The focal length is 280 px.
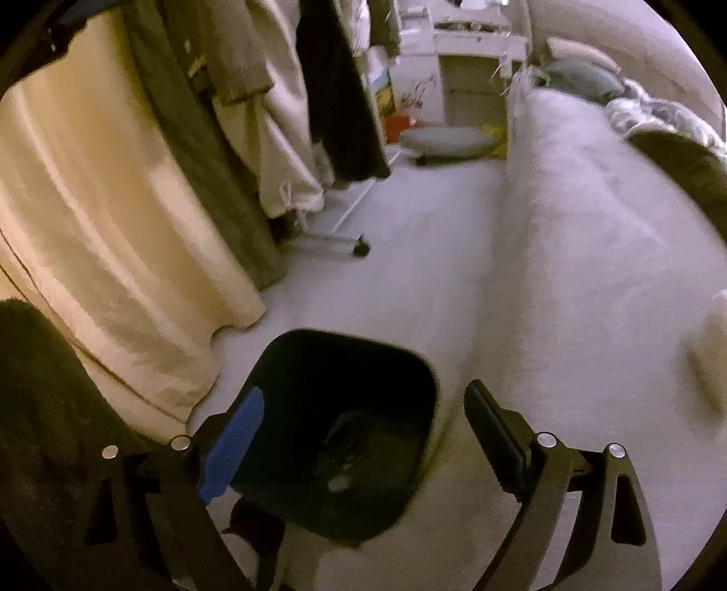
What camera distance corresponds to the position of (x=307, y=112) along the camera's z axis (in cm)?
41.8

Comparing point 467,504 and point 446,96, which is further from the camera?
point 446,96

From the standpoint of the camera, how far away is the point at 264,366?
0.327 metres

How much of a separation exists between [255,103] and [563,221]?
471 mm

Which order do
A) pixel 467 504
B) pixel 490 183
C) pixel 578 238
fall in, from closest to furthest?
pixel 467 504 < pixel 578 238 < pixel 490 183

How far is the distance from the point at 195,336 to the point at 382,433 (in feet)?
1.650

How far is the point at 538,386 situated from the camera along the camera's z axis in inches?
4.94

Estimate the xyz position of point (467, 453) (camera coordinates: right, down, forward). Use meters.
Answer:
(0.066, 0.094, 0.151)

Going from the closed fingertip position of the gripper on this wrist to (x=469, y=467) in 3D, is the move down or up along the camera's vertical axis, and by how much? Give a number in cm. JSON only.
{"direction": "down", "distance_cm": 5.8}

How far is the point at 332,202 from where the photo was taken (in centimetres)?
100.4

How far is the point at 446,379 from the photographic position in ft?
1.808

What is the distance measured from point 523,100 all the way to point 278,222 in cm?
97.7

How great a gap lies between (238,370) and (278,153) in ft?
1.736

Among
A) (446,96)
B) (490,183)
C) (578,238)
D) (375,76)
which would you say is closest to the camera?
(578,238)

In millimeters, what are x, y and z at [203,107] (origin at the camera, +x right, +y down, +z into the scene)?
(-331, -412, 401)

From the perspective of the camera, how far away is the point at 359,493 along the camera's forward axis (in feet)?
1.371

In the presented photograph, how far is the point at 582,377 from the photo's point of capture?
0.110 m

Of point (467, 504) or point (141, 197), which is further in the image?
point (141, 197)

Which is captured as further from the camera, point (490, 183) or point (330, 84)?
point (490, 183)

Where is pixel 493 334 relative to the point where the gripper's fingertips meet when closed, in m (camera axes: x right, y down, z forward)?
(0.107, -0.013, 0.083)

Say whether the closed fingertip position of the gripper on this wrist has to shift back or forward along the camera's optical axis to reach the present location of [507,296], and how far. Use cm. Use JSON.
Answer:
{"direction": "forward", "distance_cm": 9.6}

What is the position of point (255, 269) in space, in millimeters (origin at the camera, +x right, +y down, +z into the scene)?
(-303, -102, 743)

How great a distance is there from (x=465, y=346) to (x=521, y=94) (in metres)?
1.019

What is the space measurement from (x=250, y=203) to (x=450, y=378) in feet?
2.023

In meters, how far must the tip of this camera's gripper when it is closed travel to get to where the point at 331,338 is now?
0.208

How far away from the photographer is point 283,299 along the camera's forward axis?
2.575 feet

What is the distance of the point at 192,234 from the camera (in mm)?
492
